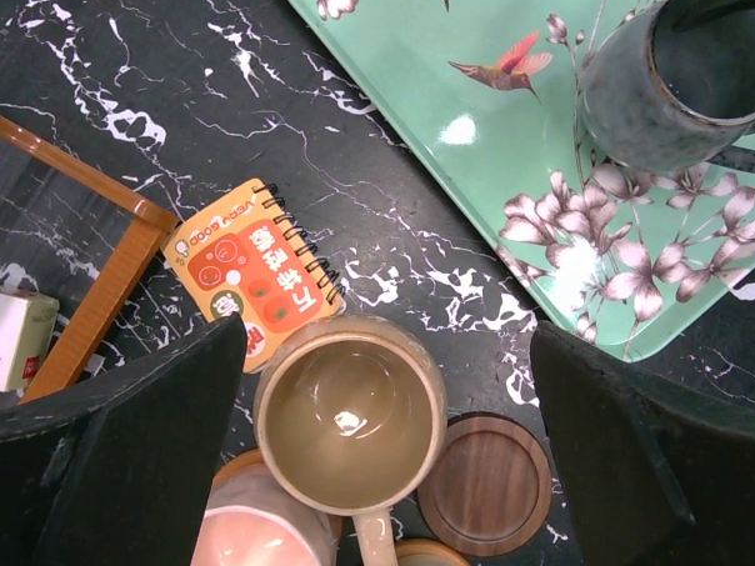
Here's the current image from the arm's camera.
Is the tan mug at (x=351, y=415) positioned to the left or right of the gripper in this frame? Left.
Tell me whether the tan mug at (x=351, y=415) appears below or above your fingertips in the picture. Below.
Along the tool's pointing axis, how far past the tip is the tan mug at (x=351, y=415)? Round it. 0.05 m.
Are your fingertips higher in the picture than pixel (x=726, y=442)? Yes.
